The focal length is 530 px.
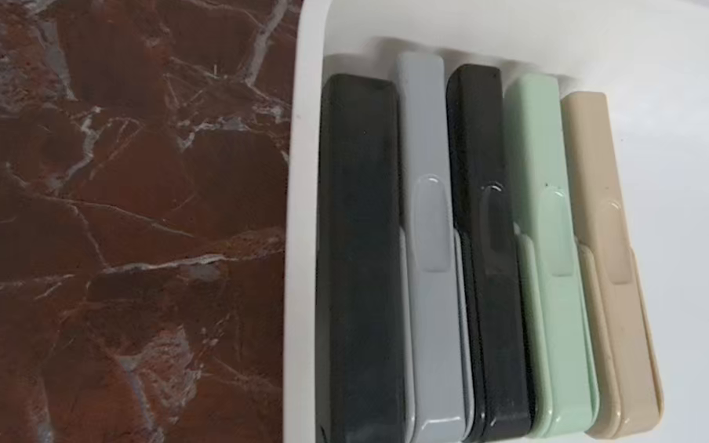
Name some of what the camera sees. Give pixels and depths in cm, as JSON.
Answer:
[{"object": "black plier", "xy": [358, 281], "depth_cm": 18.3}]

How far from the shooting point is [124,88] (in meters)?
0.21

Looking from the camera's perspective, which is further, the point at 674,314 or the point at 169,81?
the point at 674,314

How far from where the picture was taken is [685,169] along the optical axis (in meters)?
0.29

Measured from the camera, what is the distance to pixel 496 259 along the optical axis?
7.99 inches

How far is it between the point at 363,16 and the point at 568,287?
0.13m

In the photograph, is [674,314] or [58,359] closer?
[58,359]

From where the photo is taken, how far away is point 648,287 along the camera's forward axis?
0.26m

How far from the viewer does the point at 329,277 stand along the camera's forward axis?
0.597 feet

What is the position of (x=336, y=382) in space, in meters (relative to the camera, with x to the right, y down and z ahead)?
(-0.005, 0.050, 0.176)

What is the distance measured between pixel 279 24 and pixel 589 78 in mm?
149

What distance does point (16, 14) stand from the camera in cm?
20.5

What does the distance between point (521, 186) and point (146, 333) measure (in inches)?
6.10

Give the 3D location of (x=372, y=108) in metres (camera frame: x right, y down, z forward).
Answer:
(0.007, -0.039, 0.197)

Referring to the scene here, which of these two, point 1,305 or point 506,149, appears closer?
point 1,305

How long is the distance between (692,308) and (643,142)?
87mm

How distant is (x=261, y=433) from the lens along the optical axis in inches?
7.82

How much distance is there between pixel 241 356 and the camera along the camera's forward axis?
0.664 feet
